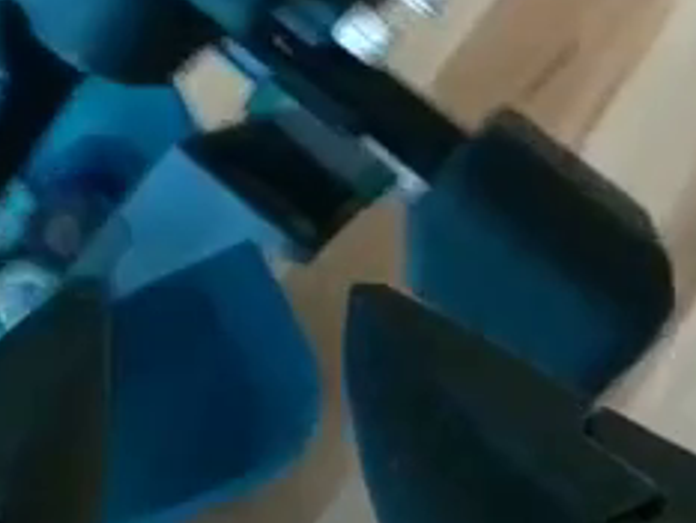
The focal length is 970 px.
Q: Where along the depth axis is the spot at <479, 150>, counting from the camera in cm? A rough figure will do.
A: 15 centimeters
Q: Say the depth of the blue label at <76, 186>. Give it in cm. A rough figure will do.
A: 25 centimeters
Q: If I drew a straight line from the blue label at <76, 186> to the spot at <554, 79>, how long would it be in cm? A rough figure will do.
A: 14 centimeters
